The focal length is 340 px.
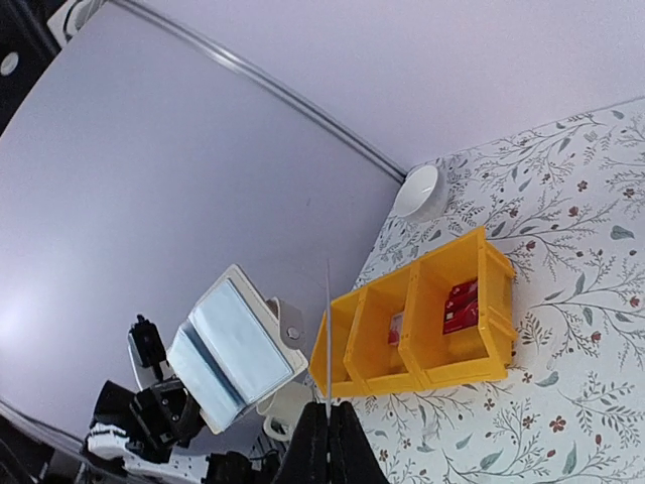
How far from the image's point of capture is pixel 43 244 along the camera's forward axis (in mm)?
598

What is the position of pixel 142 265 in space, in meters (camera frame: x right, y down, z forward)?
(-0.399, 0.055, 0.684)

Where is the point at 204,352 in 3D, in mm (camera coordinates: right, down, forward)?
(-108, 100, 285)

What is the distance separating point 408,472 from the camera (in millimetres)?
362

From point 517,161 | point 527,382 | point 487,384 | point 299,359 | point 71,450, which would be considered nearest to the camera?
point 299,359

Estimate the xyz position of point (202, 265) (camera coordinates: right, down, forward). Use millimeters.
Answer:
(-271, 56, 732)

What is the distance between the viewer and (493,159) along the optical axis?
55.9 cm

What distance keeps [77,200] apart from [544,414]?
0.894 metres

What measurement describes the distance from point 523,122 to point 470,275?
0.290 metres

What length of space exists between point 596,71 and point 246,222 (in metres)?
0.728

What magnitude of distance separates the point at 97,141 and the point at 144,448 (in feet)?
2.092

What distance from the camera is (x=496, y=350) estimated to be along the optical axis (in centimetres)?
30.8

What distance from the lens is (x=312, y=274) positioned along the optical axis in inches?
32.36

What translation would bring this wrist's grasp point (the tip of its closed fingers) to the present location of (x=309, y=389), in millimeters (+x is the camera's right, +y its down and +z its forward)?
(-31, 261, 583)

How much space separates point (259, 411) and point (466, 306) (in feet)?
1.528

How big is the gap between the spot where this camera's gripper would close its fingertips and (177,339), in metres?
0.248

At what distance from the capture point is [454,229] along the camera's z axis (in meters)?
0.565

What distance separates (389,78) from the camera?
1.925 feet

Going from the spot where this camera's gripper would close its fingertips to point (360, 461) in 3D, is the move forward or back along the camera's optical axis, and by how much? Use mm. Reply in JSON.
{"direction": "back", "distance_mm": 31}

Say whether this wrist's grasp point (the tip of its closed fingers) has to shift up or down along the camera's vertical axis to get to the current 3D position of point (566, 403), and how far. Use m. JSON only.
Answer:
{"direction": "down", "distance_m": 0.106}

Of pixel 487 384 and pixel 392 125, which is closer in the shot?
pixel 487 384

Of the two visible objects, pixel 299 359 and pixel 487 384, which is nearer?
pixel 299 359

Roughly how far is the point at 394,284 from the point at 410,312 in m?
0.109

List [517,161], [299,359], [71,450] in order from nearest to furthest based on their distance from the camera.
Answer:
[299,359] → [517,161] → [71,450]

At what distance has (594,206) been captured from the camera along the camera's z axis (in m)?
0.327

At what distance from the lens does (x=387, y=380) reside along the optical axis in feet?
1.459
